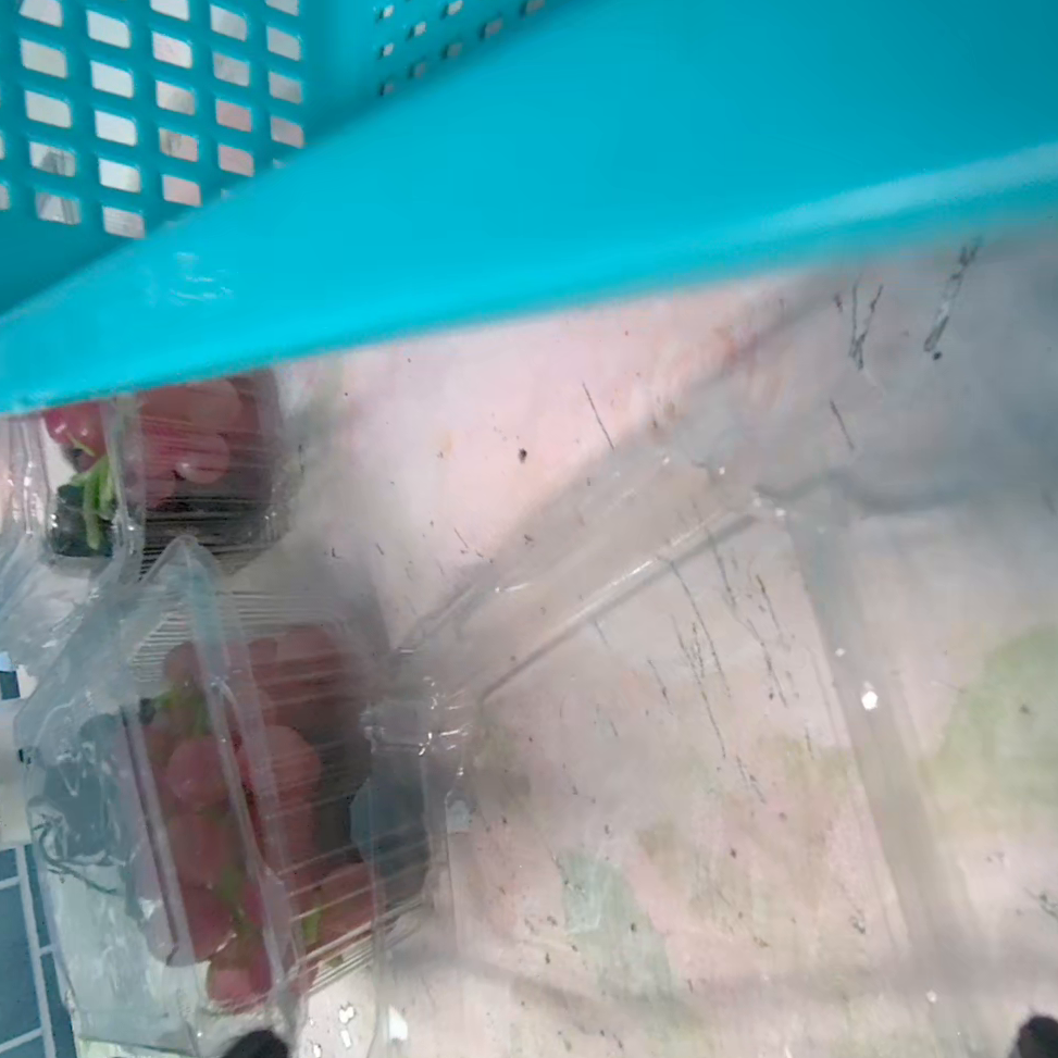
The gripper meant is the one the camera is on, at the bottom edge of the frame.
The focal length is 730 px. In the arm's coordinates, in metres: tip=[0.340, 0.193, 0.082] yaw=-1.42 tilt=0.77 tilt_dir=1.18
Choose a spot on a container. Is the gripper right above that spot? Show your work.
Container: pixel (175, 836)
Spot straight below the gripper: (852, 874)
Gap right in the image ≈ -0.165 m
Gap up in the image ≈ -0.013 m (measured in the arm's xy plane; from this camera angle, the point appears above the landing spot)
Image right, in the arm's axes = (cos(yaw), sin(yaw)) = (cos(-1.42), sin(-1.42)) = (0.150, -0.989)
Image up, in the arm's axes = (-sin(yaw), cos(yaw)) = (0.989, 0.150)
Move = gap right × image right + gap up × image up = -0.165 × (0.150, -0.989) + (-0.013) × (0.989, 0.150) = (-0.038, 0.161) m
Goal = tip + move = (0.340, 0.193) + (-0.038, 0.161) = (0.302, 0.354) m
Length of the move = √((-0.038)² + 0.161²) = 0.165 m
Lined up (within 0.02 m)? 0.165 ≥ 0.02, so no
